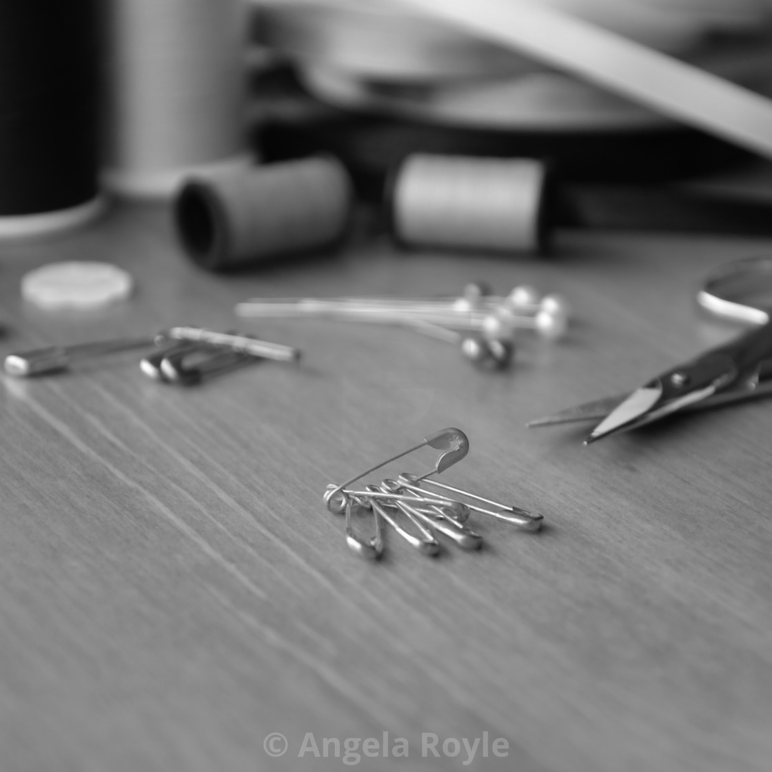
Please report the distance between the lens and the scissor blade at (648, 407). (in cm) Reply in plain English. The camera is separated from the scissor blade at (648, 407) by 22.5 centimetres.
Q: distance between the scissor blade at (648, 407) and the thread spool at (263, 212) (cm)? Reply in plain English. The vector from the scissor blade at (648, 407) to the thread spool at (263, 212) has a length of 8.4 centimetres.
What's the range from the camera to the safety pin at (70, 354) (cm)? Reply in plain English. Measured from the camera, the safety pin at (70, 354) is 25.1 centimetres away.
